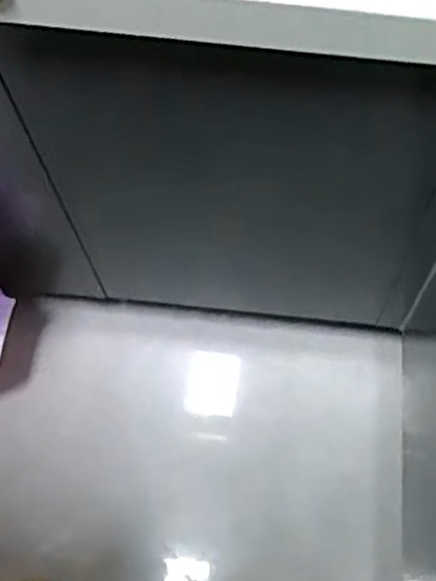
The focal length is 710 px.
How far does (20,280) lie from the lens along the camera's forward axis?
118.0cm

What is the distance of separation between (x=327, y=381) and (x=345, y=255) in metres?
0.30

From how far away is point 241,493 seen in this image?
1228 millimetres

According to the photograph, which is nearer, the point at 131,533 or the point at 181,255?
the point at 181,255

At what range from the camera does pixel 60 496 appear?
124.2cm

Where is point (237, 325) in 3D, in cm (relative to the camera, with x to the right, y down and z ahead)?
(3.5, 6.1, 123.7)

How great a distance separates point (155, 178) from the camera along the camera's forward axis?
0.91 meters

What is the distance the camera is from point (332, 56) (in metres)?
0.55

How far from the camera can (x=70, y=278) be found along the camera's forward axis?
1.19m

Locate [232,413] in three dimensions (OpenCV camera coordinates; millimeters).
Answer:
(27, 216, 1254)

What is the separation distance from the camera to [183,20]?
0.54 metres

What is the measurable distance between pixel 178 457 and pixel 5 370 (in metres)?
0.33

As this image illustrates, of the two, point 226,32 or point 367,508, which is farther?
point 367,508

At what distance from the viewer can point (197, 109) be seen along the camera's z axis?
0.76 metres

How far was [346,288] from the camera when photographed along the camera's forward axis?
3.477 ft

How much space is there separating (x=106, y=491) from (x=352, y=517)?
0.42m

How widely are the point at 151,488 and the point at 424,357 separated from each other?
52.6 cm

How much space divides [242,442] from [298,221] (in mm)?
465

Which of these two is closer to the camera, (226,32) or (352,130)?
(226,32)

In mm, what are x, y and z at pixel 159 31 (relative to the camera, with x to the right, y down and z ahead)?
(-44, -201, 551)

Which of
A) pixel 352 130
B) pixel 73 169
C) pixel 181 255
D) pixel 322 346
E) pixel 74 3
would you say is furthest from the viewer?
pixel 322 346

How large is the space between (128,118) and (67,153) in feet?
0.36

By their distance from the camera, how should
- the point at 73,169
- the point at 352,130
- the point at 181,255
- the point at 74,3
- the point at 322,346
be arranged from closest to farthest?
the point at 74,3
the point at 352,130
the point at 73,169
the point at 181,255
the point at 322,346
